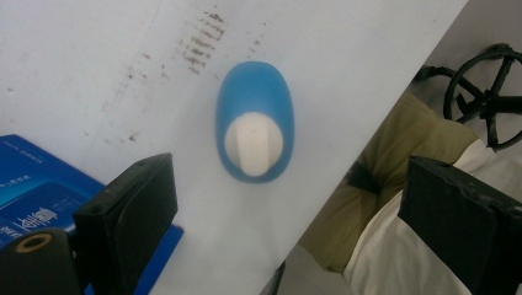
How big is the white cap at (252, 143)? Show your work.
Actual size ≈ 3.2 cm
Opposite edges: (233, 163), (274, 122)
Size in the image = √((274 − 233)² + (163 − 122)²) = 58 px
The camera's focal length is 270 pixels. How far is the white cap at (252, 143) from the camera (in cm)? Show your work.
Depth = focal length × actual size ÷ size in the image = 270 × 3.2 ÷ 58 = 14.9 cm
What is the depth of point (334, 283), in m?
1.068
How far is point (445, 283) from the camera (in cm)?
37.8
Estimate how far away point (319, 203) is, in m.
0.359
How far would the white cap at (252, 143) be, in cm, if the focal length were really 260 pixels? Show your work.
Depth = focal length × actual size ÷ size in the image = 260 × 3.2 ÷ 58 = 14.3 cm
